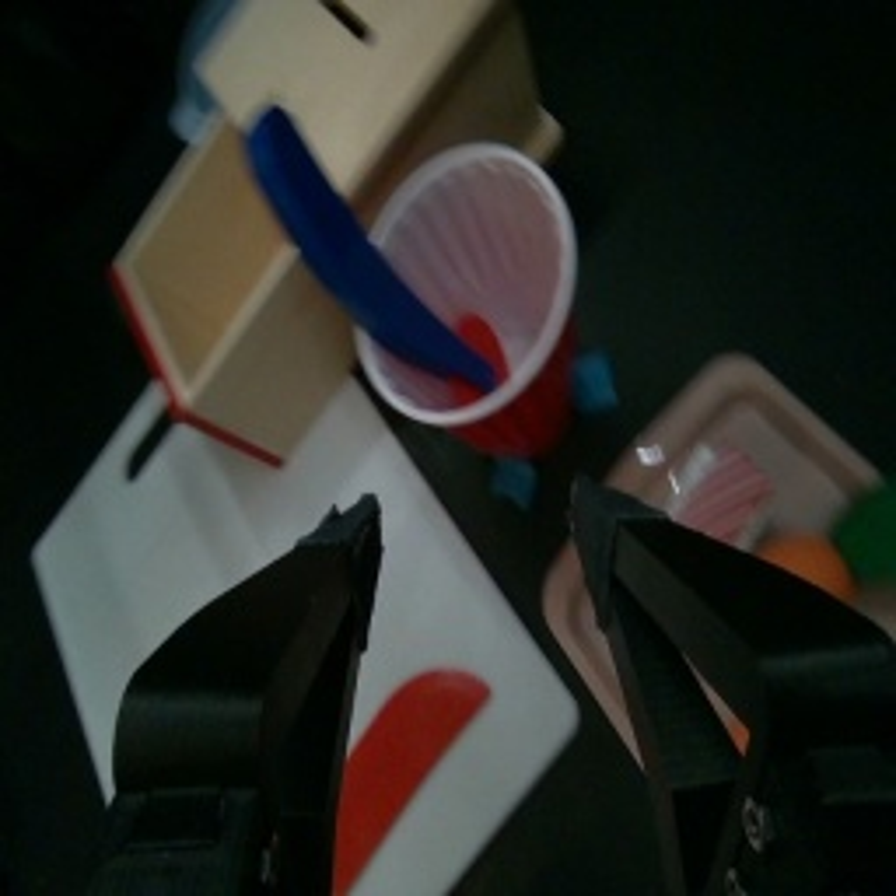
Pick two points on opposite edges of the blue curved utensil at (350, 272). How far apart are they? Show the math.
True span ≈ 2.5 cm
Edge pixels: (330, 289), (379, 249)
Span in the image = √((379 - 330)² + (289 - 249)²) = 63 px
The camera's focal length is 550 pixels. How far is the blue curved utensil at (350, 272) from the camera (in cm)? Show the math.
Distance = focal length · true span / span in the image = 550 · 2.5 / 63 = 21.8 cm
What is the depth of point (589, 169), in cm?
34.9
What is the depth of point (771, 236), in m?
0.296
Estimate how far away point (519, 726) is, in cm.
28.1
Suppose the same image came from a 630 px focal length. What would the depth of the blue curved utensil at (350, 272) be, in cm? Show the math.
Distance = focal length · true span / span in the image = 630 · 2.5 / 63 = 25.0 cm
